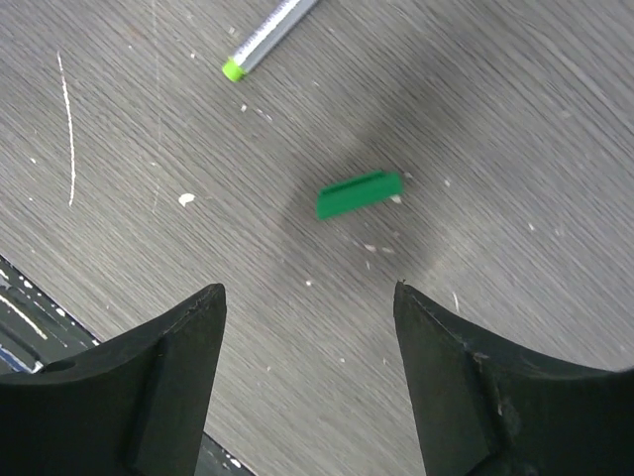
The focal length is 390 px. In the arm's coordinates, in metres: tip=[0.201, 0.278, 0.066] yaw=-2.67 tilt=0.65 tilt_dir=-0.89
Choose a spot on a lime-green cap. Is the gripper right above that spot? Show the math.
Lime-green cap: at (232, 69)
Where the gripper would land: (324, 251)
Error right in the image ≈ -0.040 m
Error up in the image ≈ 0.088 m
Image right, in the arm's axes = (cos(yaw), sin(yaw)) = (cos(-2.67), sin(-2.67)) = (-0.891, -0.454)
Image up, in the arm's axes = (-sin(yaw), cos(yaw)) = (0.454, -0.891)
Move = error right × image right + error up × image up = -0.040 × (-0.891, -0.454) + 0.088 × (0.454, -0.891) = (0.076, -0.060) m
Target = tip + move = (0.201, 0.278) + (0.076, -0.060) = (0.277, 0.218) m
Length of the move = √(0.076² + (-0.060)²) = 0.097 m
Lined up (within 0.02 m)? 0.097 ≥ 0.02, so no
